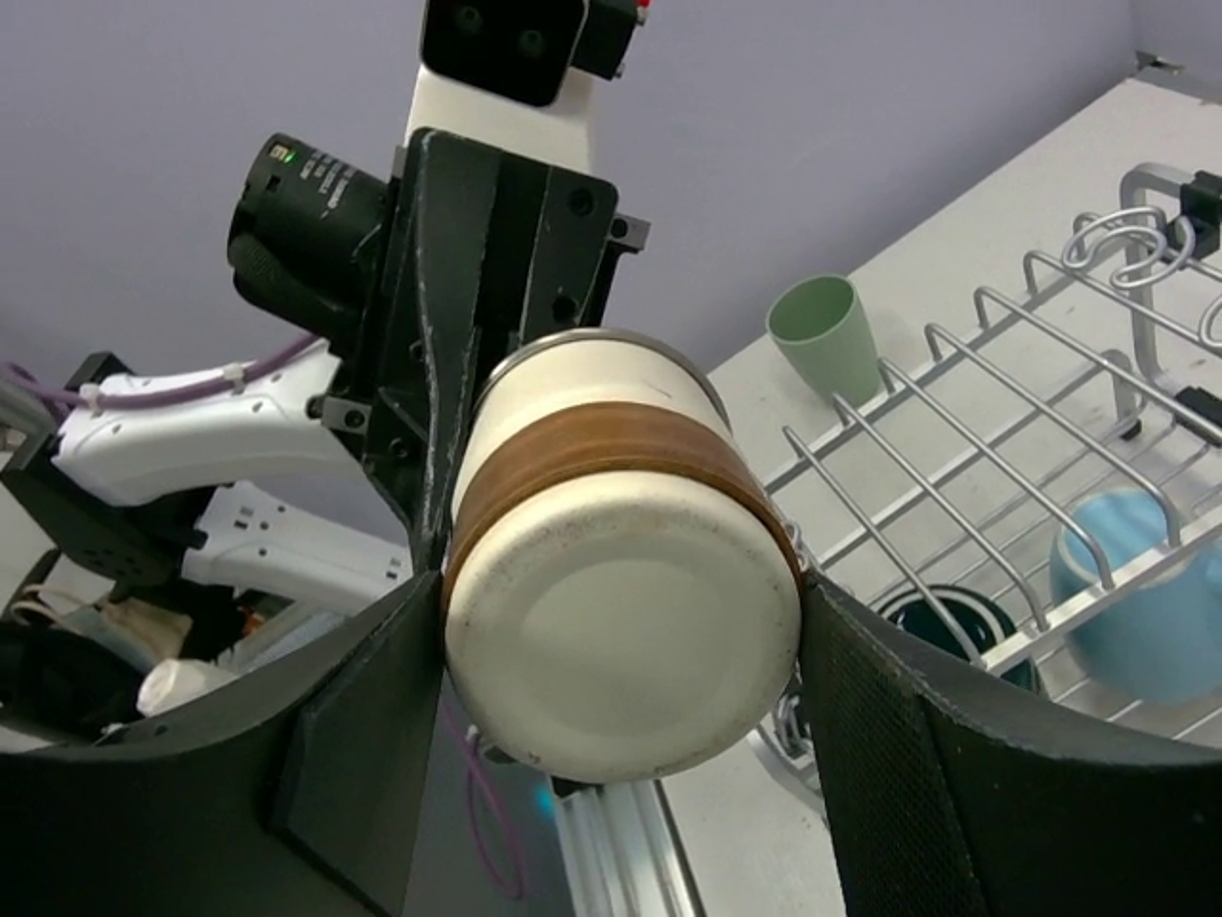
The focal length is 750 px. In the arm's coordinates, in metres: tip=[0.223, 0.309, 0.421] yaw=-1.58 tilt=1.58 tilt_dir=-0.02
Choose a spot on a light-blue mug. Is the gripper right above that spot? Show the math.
Light-blue mug: pixel (1152, 644)
Where the gripper would land: (619, 560)
Gap right in the image: about 0.113 m
Gap up in the image: about 0.086 m (as if seen from straight overhead; perspective puts the point's pixel below the landing spot)
Image right, in the arm's axes = (cos(yaw), sin(yaw)) = (cos(-1.58), sin(-1.58)) = (-0.009, -1.000)
Image up, in the arm's axes = (-sin(yaw), cos(yaw)) = (1.000, -0.009)
Move = gap right * image right + gap up * image up = 0.113 * (-0.009, -1.000) + 0.086 * (1.000, -0.009) = (0.085, -0.114) m
New position = tip + move = (0.223, 0.309) + (0.085, -0.114) = (0.308, 0.195) m
Distance to move = sqrt(0.085^2 + (-0.114)^2) = 0.142 m
Lined up (within 0.02 m)? 0.142 >= 0.02, so no
